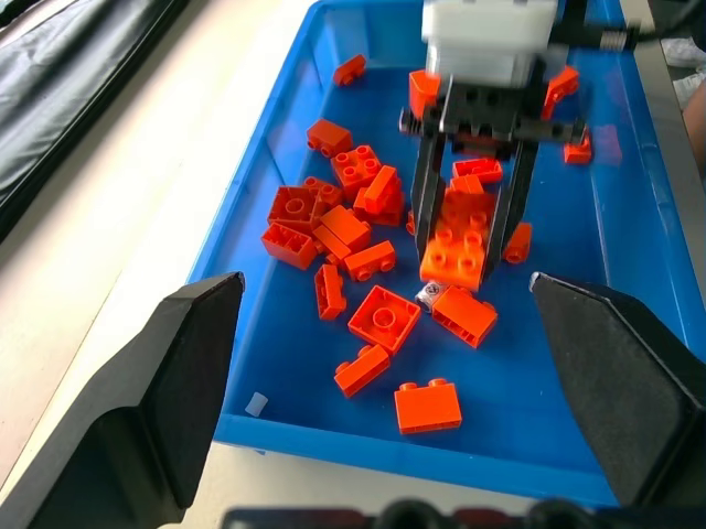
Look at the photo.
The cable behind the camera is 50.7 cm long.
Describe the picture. A blue tray holds scattered orange-red plastic building bricks, with a black and white robotic gripper over it and two dark jaws at the photo's edges.
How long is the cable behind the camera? 50.7 cm
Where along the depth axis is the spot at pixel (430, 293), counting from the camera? around 23.4 centimetres
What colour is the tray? The tray is blue.
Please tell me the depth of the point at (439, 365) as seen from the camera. around 22.5 centimetres
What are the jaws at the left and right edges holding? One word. Nothing
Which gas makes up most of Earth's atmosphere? Nitrogen
